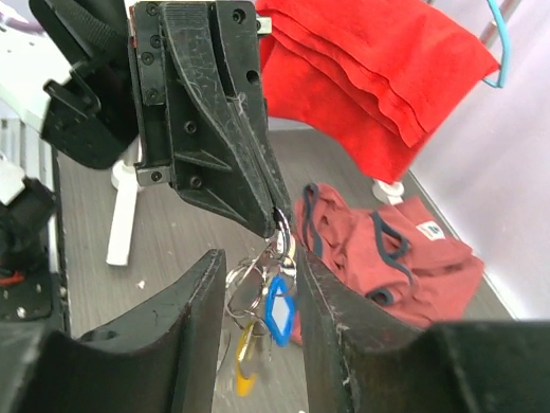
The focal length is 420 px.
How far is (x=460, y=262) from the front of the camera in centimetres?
74.0

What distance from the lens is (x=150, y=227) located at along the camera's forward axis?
0.67 m

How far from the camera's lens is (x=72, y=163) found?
720 mm

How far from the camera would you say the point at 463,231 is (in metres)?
0.84

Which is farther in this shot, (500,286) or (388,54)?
(500,286)

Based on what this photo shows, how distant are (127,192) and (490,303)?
25.91 inches

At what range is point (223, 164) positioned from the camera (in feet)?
0.66

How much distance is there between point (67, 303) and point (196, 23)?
1.620 ft

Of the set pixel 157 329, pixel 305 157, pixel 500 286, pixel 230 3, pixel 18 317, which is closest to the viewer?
pixel 157 329

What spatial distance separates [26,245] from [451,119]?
77.3cm

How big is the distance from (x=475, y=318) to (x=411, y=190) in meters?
0.30

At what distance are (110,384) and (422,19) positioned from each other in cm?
57.0

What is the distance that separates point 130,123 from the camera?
32.3 cm

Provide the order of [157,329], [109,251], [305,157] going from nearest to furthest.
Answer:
[157,329], [109,251], [305,157]

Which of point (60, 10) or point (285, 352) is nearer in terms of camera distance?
point (60, 10)

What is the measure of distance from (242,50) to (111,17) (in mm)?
104

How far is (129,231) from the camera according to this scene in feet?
2.08

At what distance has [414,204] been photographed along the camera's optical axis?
31.67 inches

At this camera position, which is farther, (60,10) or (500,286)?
(500,286)

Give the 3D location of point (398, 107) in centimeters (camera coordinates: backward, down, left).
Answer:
(-57.9, -13.7, -17.1)

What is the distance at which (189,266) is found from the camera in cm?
64.4

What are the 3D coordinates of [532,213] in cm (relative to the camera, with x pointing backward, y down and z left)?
(-70.5, 1.2, -43.5)

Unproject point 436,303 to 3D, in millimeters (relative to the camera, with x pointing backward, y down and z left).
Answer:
(-679, 158, -263)
